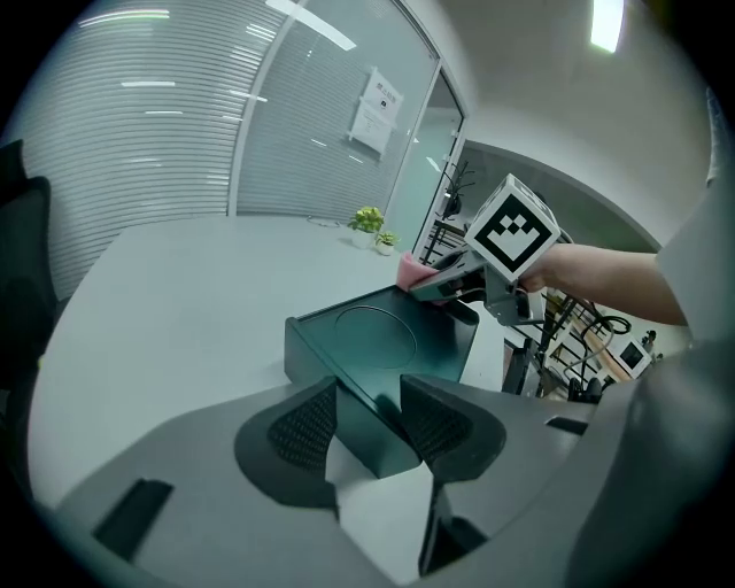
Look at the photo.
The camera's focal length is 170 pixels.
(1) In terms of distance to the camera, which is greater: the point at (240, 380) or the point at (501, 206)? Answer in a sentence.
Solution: Of the point at (240, 380) and the point at (501, 206), the more remote from the camera is the point at (240, 380).
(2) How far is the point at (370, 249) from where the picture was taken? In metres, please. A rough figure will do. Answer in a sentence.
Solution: The camera is separated from the point at (370, 249) by 0.65 m.
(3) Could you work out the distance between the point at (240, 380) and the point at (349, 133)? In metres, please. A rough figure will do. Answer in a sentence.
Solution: As the crow flies, the point at (240, 380) to the point at (349, 133) is 1.12 m.
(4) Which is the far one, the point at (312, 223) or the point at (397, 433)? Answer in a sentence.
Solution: Of the point at (312, 223) and the point at (397, 433), the more distant from the viewpoint is the point at (312, 223).
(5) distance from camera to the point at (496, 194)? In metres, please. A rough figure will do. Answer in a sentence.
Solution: The distance from the camera to the point at (496, 194) is 0.11 m.
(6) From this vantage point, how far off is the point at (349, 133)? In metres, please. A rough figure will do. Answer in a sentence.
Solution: In this image, the depth of the point at (349, 133) is roughly 0.74 m.
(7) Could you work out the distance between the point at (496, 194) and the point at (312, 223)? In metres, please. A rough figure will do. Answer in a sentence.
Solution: The distance separating the point at (496, 194) and the point at (312, 223) is roughly 0.80 m.
